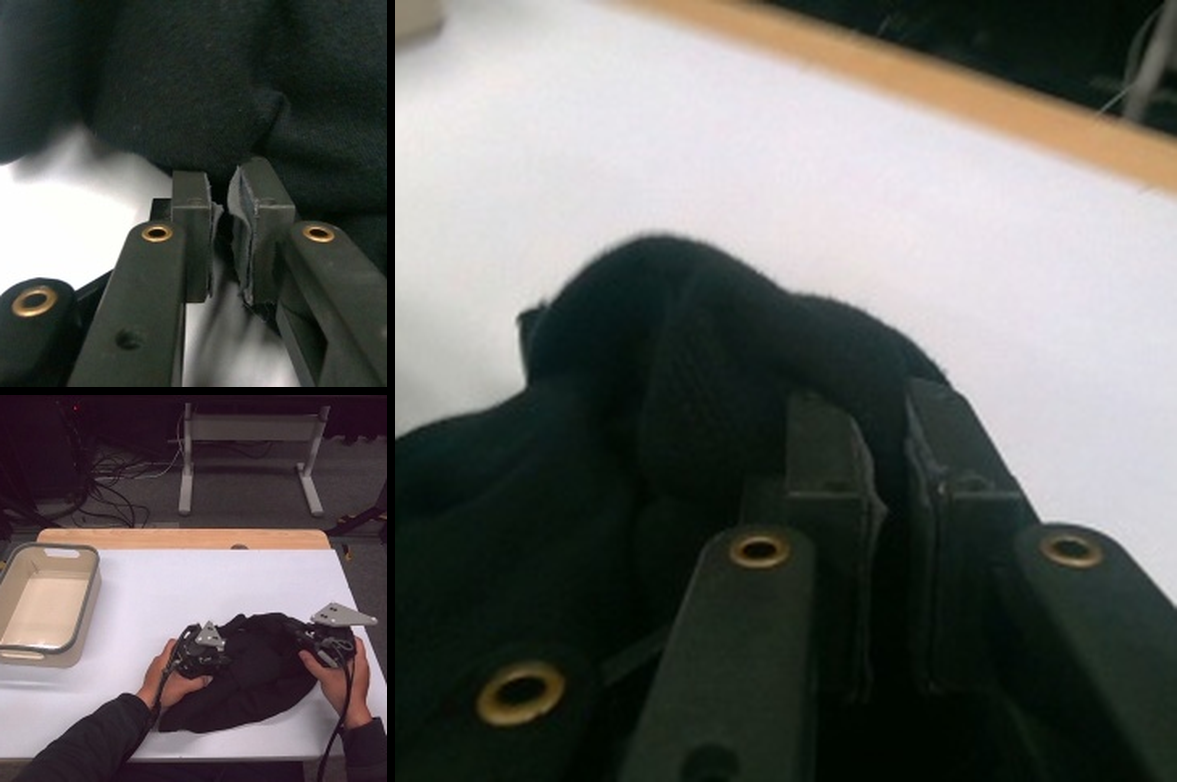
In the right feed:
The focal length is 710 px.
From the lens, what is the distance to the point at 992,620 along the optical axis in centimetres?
7.2

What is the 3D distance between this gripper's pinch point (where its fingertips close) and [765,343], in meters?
0.021

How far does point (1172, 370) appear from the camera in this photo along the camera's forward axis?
251 millimetres

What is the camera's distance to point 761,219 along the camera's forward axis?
12.07 inches

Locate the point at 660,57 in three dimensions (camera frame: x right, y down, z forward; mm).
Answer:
(-73, -195, 416)

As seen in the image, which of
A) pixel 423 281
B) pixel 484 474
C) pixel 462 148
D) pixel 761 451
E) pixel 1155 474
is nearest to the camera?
pixel 761 451

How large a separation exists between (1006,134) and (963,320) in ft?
0.634

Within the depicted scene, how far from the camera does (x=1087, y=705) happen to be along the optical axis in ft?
0.172

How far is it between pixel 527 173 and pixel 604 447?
0.738ft

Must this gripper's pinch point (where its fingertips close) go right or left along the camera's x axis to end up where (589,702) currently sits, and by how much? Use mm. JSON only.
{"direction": "left", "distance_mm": 27}

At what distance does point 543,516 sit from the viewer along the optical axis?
136 mm

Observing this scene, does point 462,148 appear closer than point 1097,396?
No

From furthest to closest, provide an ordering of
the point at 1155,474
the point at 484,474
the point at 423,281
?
the point at 423,281 → the point at 1155,474 → the point at 484,474

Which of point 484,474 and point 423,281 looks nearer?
point 484,474

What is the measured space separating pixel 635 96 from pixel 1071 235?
0.237 metres

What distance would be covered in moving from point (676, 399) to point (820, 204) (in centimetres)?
22.8

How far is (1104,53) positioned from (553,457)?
70.09 inches

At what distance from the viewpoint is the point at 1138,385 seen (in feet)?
0.803

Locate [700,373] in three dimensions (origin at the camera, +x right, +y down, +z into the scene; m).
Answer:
(-0.013, -0.003, 0.109)

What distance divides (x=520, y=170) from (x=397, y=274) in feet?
0.267

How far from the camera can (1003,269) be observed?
0.289 meters

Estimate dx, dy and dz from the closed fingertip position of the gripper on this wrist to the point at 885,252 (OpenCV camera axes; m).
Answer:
(0.029, -0.064, 0.182)

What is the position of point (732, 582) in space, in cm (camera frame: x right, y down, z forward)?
(-0.5, 1.7, 6.4)

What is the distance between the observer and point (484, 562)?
128 mm

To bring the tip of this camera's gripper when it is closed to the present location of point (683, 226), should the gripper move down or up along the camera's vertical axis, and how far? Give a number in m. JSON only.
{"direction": "up", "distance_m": 0.076}

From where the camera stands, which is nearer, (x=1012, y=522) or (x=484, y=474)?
(x=1012, y=522)

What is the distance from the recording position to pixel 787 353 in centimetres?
10.9
